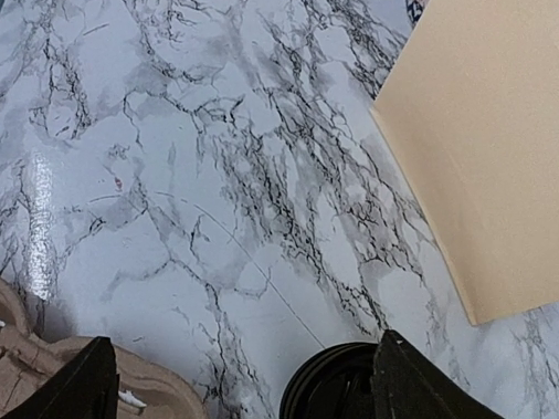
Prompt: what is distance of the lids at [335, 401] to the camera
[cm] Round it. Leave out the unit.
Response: 19

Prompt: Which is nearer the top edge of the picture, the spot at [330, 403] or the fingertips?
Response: the fingertips

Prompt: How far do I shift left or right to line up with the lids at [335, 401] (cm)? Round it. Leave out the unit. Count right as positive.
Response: 5

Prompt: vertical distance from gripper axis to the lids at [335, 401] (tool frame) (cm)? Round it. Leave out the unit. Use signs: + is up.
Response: -12

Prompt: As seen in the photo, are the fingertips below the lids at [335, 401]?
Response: no

